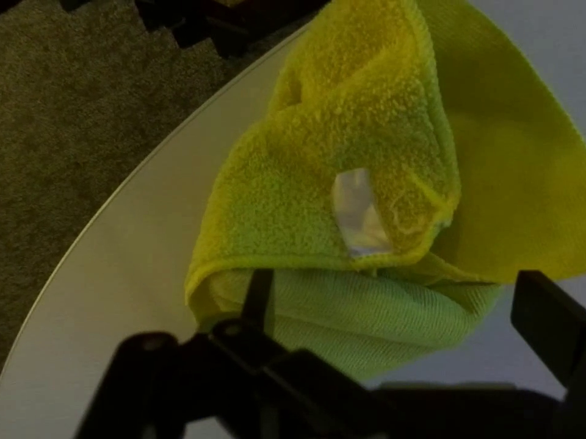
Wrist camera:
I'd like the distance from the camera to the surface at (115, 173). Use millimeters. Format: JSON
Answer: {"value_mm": 1145}
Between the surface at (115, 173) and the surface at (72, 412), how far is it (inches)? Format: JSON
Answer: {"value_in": 35.1}
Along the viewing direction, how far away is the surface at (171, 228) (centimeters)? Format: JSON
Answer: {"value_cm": 27.0}
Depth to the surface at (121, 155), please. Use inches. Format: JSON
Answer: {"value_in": 44.3}
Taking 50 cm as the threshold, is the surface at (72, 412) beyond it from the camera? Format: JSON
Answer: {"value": false}
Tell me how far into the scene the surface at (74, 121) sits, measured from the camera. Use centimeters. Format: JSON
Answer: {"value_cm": 112.2}
